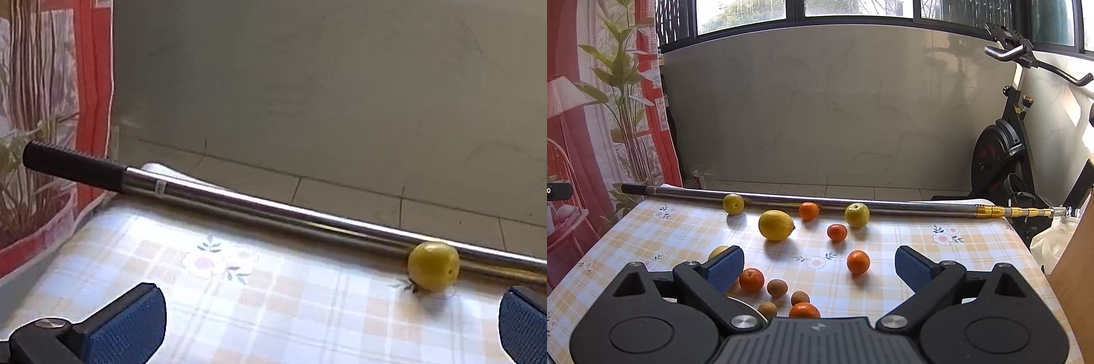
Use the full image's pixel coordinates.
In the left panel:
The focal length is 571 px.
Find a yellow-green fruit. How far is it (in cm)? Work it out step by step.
Location: (434, 267)
Opposite edges: (406, 268), (460, 268)
Apparent size = 460 - 406 = 54 px
Actual size ≈ 5.1 cm
Depth = focal length · actual size / apparent size = 571 · 5.1 / 54 = 53.9 cm
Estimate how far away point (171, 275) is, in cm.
48.2
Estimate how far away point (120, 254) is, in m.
0.490
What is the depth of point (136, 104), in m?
1.629
